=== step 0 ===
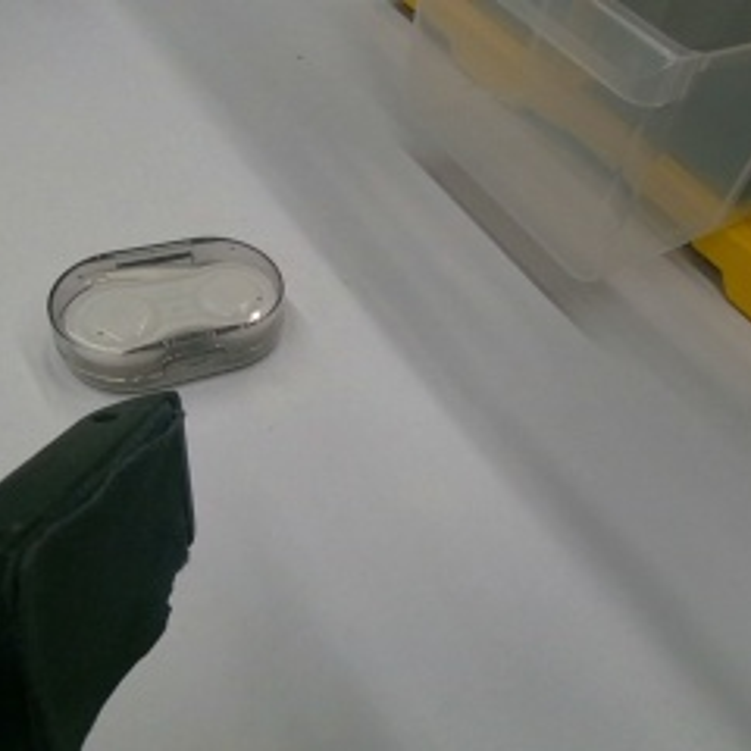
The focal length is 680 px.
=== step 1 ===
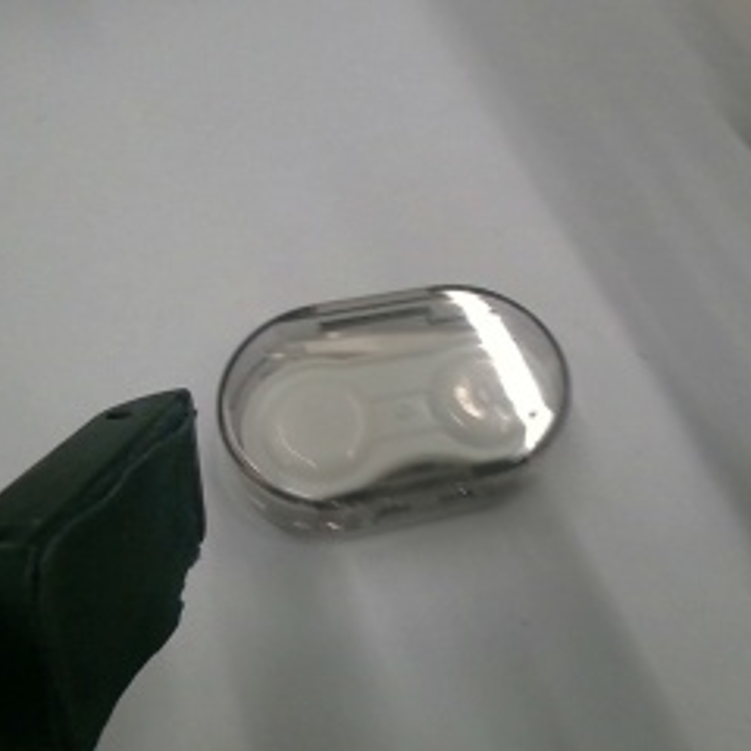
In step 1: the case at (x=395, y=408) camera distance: 13.6 cm
